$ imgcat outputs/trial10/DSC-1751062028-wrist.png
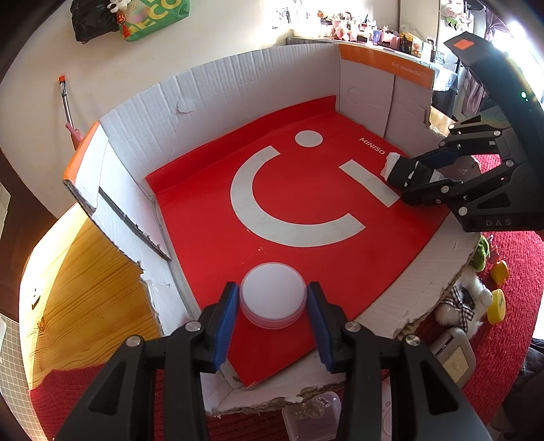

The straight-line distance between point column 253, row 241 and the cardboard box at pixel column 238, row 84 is 15.6 cm.
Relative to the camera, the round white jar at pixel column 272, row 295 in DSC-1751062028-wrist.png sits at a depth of 11.5 cm.
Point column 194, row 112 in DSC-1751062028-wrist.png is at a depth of 16.4 cm.
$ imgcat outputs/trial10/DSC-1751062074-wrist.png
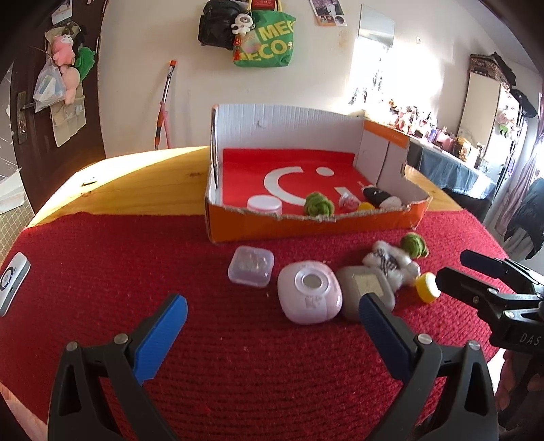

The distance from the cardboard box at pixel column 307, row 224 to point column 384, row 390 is 15.5 cm.
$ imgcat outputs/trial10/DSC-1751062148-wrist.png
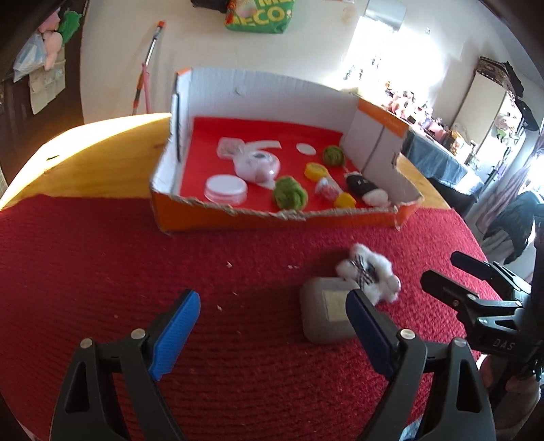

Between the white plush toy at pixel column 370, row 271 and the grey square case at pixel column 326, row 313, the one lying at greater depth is the white plush toy.
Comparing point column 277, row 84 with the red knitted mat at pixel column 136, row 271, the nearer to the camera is the red knitted mat at pixel column 136, row 271.
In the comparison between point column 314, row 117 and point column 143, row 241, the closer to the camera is point column 143, row 241.
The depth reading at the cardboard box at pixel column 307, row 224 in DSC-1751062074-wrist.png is 18.7 cm.
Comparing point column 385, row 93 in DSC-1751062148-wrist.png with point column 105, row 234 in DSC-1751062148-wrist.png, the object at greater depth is point column 385, row 93 in DSC-1751062148-wrist.png.
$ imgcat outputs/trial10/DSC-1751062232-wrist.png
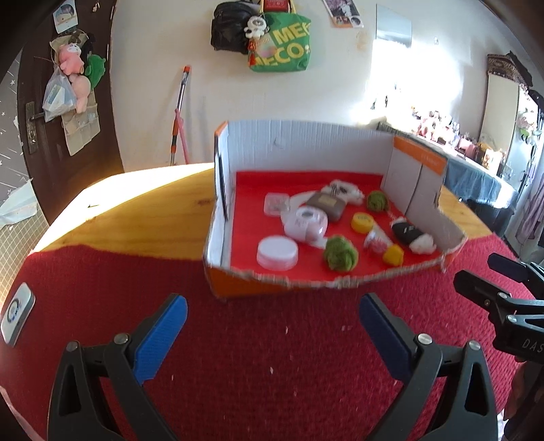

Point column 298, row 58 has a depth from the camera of 77.9 cm.
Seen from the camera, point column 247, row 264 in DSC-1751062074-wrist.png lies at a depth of 16.5 cm.
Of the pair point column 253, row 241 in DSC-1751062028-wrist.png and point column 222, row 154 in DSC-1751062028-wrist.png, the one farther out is point column 222, row 154 in DSC-1751062028-wrist.png.
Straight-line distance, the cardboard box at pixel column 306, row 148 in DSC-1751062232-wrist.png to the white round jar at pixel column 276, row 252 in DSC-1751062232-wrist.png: 18.8 cm.
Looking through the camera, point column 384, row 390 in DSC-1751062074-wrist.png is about 10.0 cm away.
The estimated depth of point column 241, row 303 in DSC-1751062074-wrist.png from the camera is 15.2 cm.
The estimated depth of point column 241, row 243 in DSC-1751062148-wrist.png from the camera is 17.1 cm.
